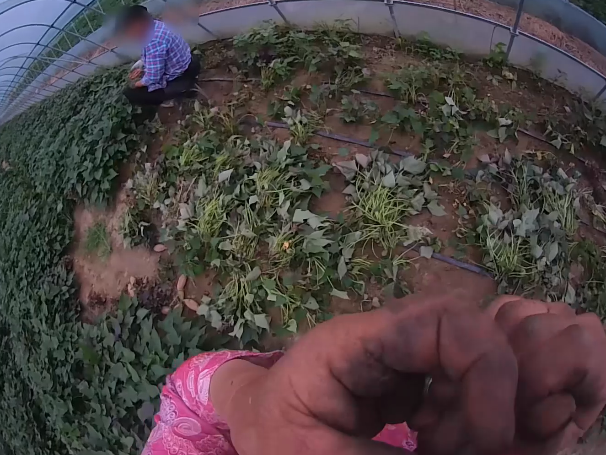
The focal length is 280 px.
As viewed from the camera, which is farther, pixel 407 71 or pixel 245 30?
pixel 245 30

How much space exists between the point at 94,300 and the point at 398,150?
1.983m

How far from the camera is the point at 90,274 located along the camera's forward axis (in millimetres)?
1573

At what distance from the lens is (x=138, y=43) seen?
183.7 cm

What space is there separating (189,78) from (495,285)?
6.736ft

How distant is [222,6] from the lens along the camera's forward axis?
7.274 ft

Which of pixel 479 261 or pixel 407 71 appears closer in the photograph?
pixel 479 261

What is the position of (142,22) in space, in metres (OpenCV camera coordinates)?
(-1.310, -1.786, 1.623)

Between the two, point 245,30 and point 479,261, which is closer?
point 479,261

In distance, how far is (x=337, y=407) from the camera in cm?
7.1

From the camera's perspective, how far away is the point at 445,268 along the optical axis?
1.089m

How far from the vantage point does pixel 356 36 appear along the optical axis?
58.60 inches

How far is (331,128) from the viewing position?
1419 millimetres

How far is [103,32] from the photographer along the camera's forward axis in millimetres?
1870

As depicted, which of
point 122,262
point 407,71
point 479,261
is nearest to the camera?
point 479,261

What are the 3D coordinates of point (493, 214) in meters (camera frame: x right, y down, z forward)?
(0.797, -0.067, 0.978)

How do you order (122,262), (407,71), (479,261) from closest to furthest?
(479,261) → (407,71) → (122,262)

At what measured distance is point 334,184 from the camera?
132.1 cm

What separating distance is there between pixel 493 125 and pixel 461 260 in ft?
2.325

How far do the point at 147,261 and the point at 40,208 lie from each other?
5.466 ft

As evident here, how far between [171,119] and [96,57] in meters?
2.028

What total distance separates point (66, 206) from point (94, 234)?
588 mm

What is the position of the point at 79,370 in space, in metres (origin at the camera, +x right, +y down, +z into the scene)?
(-1.367, 0.870, 1.148)
